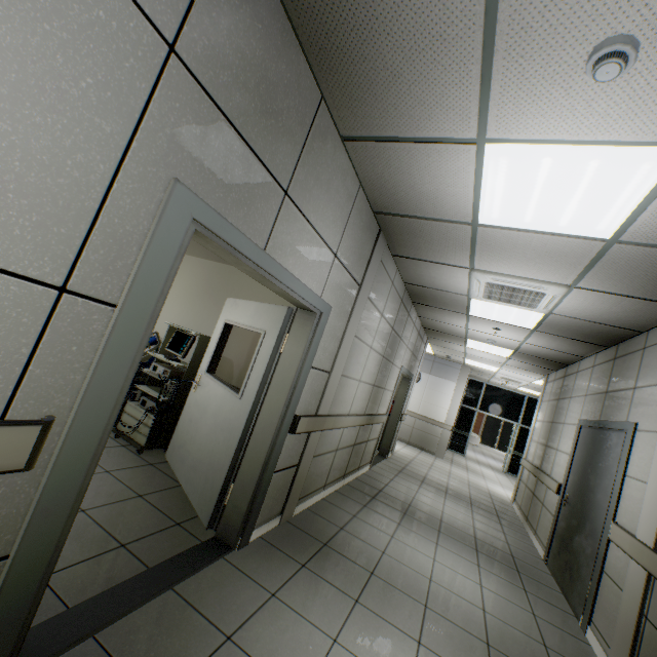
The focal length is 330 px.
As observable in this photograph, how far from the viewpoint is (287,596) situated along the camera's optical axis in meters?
2.38

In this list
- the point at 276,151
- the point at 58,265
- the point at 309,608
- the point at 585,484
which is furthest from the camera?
the point at 585,484

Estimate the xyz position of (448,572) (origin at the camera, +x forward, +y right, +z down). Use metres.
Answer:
(3.56, 1.30, 2.64)

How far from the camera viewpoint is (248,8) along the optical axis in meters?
1.51

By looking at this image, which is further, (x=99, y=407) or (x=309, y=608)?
(x=309, y=608)

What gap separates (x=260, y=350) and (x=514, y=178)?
95.9 inches

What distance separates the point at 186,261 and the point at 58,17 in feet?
15.2

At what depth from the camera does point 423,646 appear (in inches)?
93.1

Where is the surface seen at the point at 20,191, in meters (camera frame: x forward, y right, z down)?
(0.99, -0.93, -0.41)

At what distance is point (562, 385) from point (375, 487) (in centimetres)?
445

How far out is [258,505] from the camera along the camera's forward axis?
2.80 metres

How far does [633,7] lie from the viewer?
4.01 feet

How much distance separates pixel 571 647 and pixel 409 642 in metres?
1.86

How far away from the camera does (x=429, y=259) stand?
3992mm

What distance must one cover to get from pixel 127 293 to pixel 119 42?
857 millimetres

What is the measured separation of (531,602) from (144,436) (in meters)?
4.65

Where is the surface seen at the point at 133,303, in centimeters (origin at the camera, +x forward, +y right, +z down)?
(136, -81, -10)

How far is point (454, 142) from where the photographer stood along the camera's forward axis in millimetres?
2143

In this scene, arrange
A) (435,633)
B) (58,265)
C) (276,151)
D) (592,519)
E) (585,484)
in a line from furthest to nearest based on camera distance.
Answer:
1. (585,484)
2. (592,519)
3. (435,633)
4. (276,151)
5. (58,265)

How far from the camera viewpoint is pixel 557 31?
137cm

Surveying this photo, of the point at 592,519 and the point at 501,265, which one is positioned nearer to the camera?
the point at 501,265

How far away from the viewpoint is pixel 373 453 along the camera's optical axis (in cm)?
661

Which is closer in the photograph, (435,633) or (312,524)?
(435,633)
